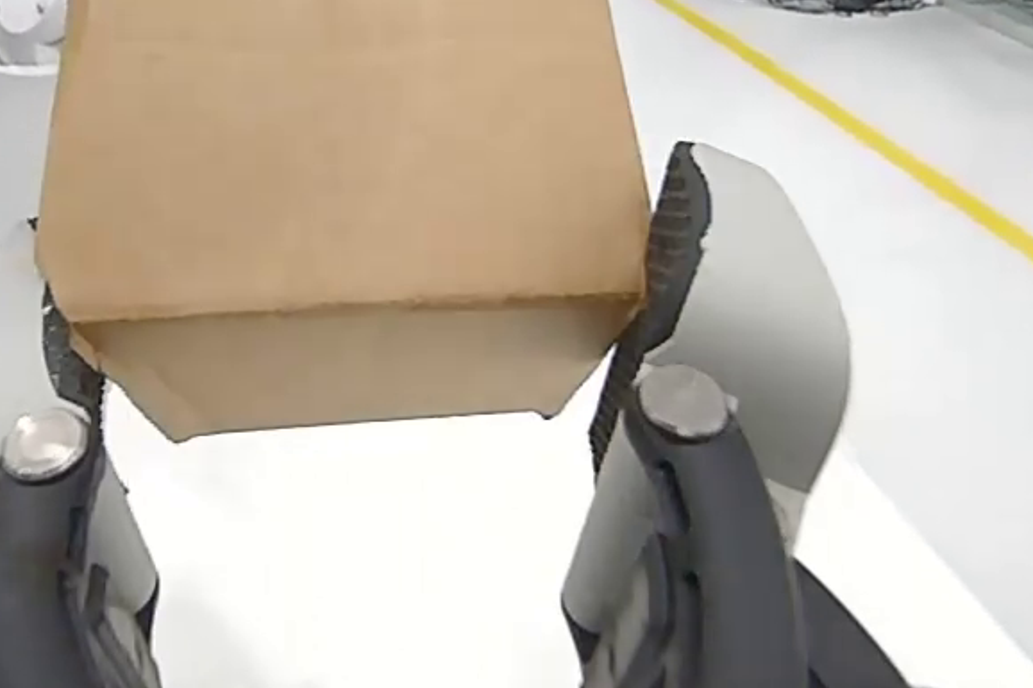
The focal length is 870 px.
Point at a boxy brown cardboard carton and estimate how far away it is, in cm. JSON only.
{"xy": [349, 174], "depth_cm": 11.5}
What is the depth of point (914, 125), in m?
2.75
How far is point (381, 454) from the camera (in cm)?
71.4
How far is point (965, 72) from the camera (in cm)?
314.1
